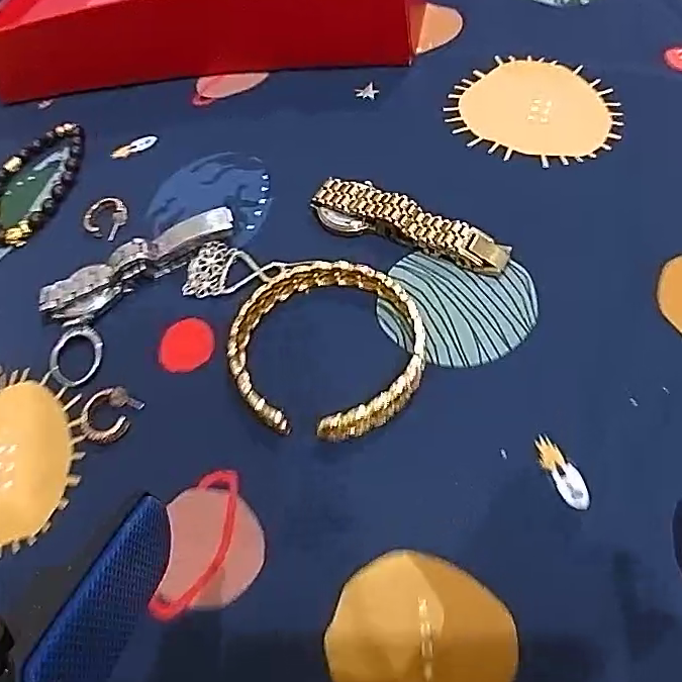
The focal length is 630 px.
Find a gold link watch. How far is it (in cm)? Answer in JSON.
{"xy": [408, 221], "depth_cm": 20.3}
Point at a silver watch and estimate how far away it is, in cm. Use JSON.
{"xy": [137, 263], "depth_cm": 20.2}
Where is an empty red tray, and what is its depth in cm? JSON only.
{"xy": [72, 32], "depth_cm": 23.7}
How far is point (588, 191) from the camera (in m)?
0.214
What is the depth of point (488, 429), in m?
0.170
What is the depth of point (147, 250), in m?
0.204
